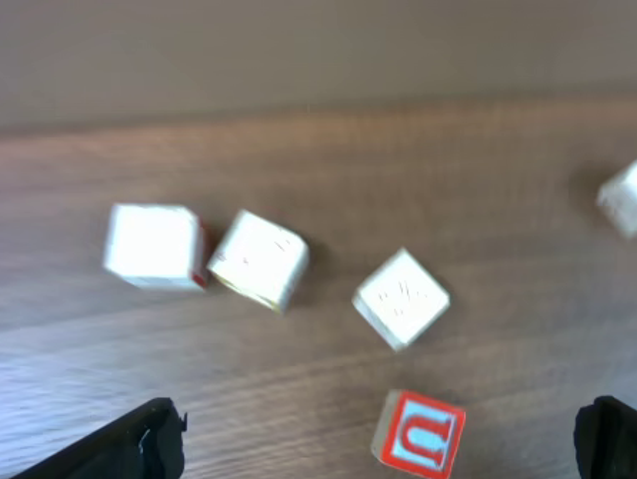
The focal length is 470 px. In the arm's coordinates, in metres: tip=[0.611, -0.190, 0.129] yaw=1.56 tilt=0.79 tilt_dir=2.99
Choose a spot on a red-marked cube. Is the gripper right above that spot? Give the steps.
Red-marked cube: at (419, 431)
Going straight down, the gripper lands at: (344, 417)
Error right in the image: about 0.028 m
Error up in the image: about -0.005 m
Image right, in the arm's axes = (cos(yaw), sin(yaw)) = (cos(1.56), sin(1.56)) = (0.011, 1.000)
Image up, in the arm's axes = (-sin(yaw), cos(yaw)) = (-1.000, 0.011)
Move = error right * image right + error up * image up = 0.028 * (0.011, 1.000) + (-0.005) * (-1.000, 0.011) = (0.005, 0.028) m
New position = tip + move = (0.611, -0.190) + (0.005, 0.028) = (0.616, -0.162) m
Distance to move = sqrt(0.005^2 + 0.028^2) = 0.028 m
Lined up (within 0.02 m)? 0.028 >= 0.02, so no
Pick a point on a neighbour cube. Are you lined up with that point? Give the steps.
Neighbour cube: at (154, 238)
Going straight down, the gripper lands at: (344, 417)
Error right in the image: about -0.087 m
Error up in the image: about 0.072 m
Image right, in the arm's axes = (cos(yaw), sin(yaw)) = (cos(1.56), sin(1.56)) = (0.011, 1.000)
Image up, in the arm's axes = (-sin(yaw), cos(yaw)) = (-1.000, 0.011)
Move = error right * image right + error up * image up = -0.087 * (0.011, 1.000) + 0.072 * (-1.000, 0.011) = (-0.073, -0.086) m
New position = tip + move = (0.611, -0.190) + (-0.073, -0.086) = (0.538, -0.276) m
Distance to move = sqrt((-0.073)^2 + (-0.086)^2) = 0.113 m
Lined up (within 0.02 m)? 0.113 >= 0.02, so no
